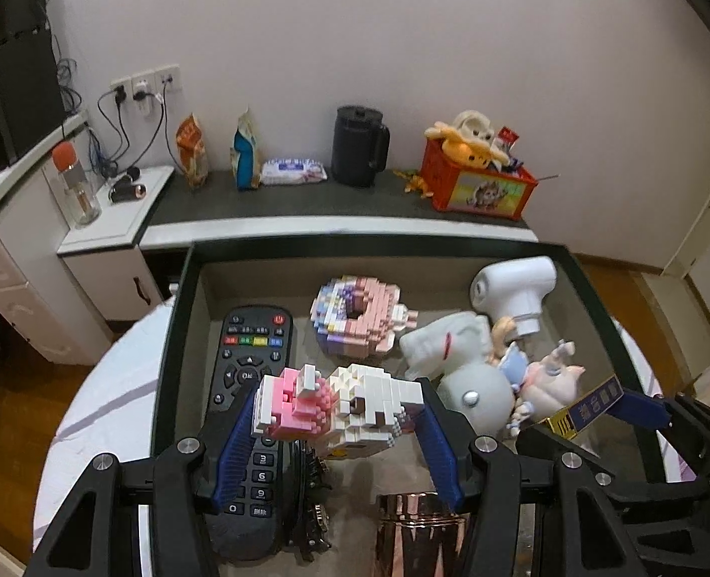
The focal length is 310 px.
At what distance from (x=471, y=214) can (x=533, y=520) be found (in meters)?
0.89

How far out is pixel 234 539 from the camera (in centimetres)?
9.7

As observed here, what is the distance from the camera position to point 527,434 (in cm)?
10.4

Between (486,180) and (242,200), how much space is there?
2.292 ft

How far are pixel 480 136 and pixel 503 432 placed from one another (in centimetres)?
77.7

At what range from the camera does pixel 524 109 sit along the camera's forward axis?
84.2cm

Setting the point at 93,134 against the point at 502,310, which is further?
the point at 93,134

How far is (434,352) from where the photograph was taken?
0.14 metres

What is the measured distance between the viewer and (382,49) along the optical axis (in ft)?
2.27

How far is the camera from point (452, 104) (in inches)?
32.98

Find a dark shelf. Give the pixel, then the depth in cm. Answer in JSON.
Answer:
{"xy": [342, 206], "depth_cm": 82.4}

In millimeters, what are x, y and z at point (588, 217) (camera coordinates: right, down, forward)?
(1243, -390, 1261)

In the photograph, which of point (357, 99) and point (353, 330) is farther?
point (357, 99)

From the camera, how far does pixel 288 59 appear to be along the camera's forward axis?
26.82 inches

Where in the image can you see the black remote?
(252, 376)

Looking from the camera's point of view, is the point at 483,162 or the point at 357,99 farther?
the point at 357,99

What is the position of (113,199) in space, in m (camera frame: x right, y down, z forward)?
(-0.708, -0.278, 0.685)

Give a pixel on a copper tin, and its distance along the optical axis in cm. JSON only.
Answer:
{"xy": [415, 546], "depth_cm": 8.8}

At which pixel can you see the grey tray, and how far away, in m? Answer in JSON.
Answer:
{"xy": [260, 271], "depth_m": 0.187}

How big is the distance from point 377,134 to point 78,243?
34.82 inches

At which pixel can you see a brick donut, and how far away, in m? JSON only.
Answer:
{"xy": [359, 316], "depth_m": 0.178}

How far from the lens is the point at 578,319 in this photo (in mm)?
200
